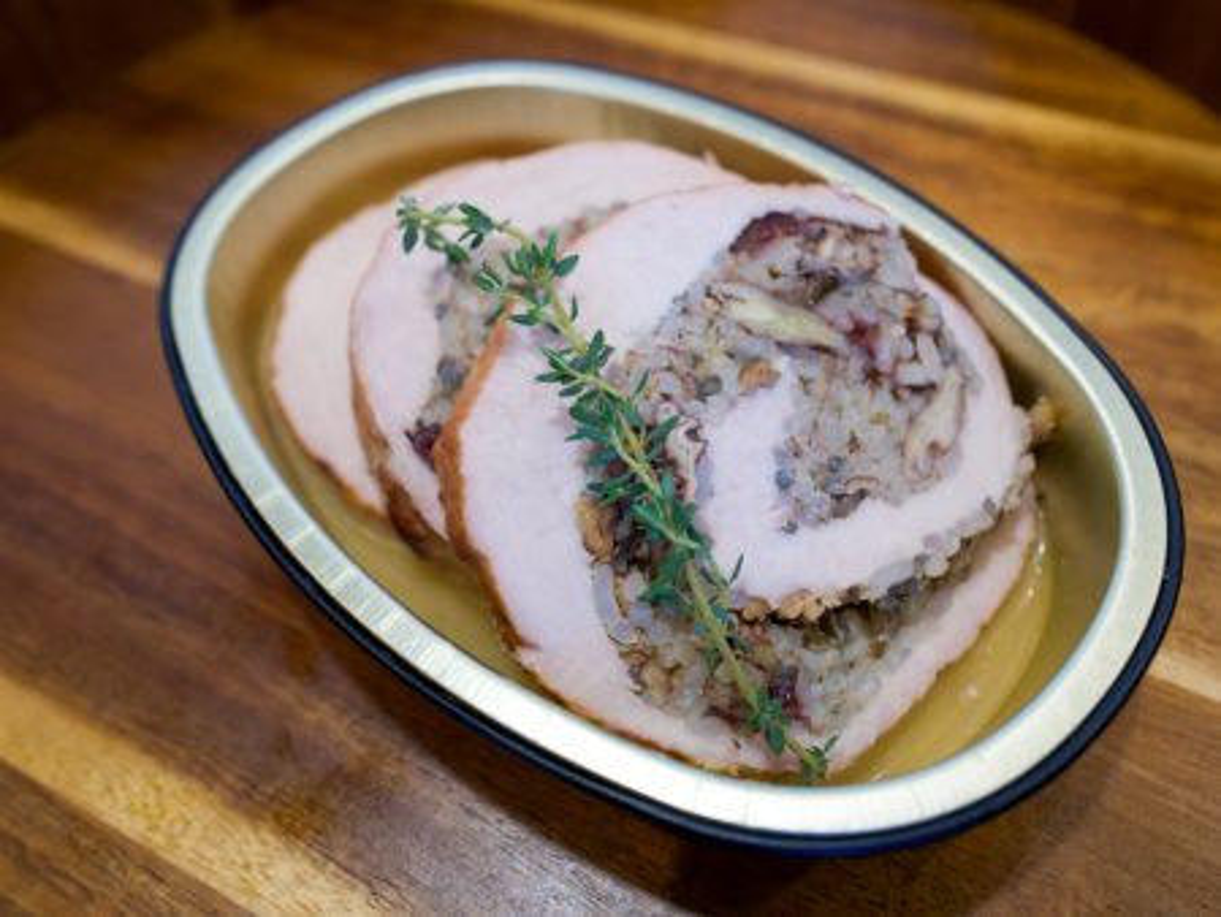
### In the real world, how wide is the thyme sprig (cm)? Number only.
1.8

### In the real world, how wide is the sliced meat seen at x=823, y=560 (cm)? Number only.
11.2

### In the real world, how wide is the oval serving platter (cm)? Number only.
13.9

